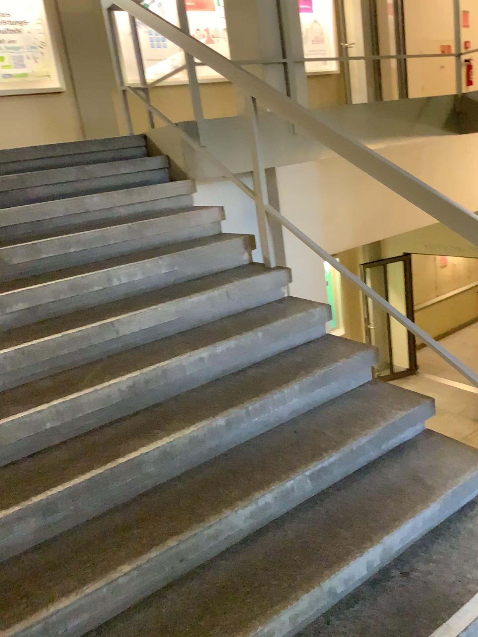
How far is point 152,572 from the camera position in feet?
5.23

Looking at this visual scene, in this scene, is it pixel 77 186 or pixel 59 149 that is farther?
pixel 59 149

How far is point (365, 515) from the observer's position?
1.83m

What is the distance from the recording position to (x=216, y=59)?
2664 mm

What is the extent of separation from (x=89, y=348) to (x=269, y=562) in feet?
3.67

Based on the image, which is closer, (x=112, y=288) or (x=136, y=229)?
(x=112, y=288)

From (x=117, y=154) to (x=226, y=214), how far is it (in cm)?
93

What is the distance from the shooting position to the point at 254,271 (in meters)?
2.79

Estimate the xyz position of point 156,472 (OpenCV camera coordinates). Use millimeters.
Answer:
(-290, 577, 1895)

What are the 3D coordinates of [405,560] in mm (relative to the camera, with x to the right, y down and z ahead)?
(575, 851, 1817)

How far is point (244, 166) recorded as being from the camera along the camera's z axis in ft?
11.9

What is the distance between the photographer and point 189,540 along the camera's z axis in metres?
1.64

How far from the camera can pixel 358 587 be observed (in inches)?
67.7

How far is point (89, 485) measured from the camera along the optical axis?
1726 mm

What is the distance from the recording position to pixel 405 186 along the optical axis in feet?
6.65

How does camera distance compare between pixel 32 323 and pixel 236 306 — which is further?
pixel 236 306

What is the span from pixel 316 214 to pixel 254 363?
238 centimetres

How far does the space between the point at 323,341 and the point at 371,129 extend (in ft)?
8.00

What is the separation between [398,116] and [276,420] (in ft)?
11.4

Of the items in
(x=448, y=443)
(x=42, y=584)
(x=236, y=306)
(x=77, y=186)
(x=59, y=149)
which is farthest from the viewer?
(x=59, y=149)

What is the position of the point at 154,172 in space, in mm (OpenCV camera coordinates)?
(-537, -900, 3410)

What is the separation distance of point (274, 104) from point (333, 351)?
3.71 ft

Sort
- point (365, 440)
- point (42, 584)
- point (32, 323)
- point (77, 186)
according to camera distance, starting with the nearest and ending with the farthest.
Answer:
point (42, 584) → point (365, 440) → point (32, 323) → point (77, 186)
